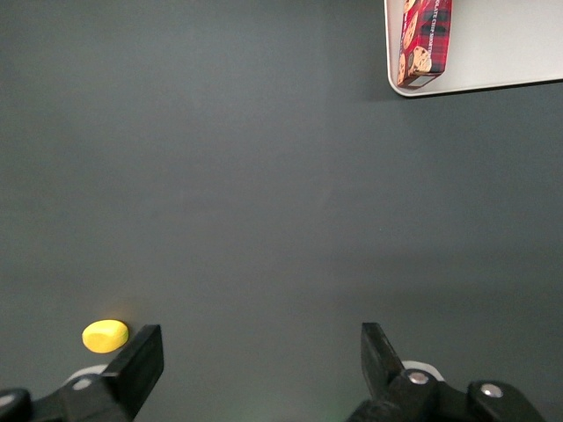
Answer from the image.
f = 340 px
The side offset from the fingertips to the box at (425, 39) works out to 19.4 cm to the right.
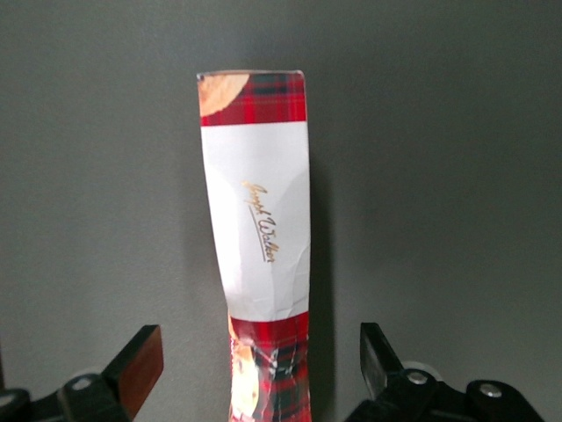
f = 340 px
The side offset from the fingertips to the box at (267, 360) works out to 0.6 cm to the right.
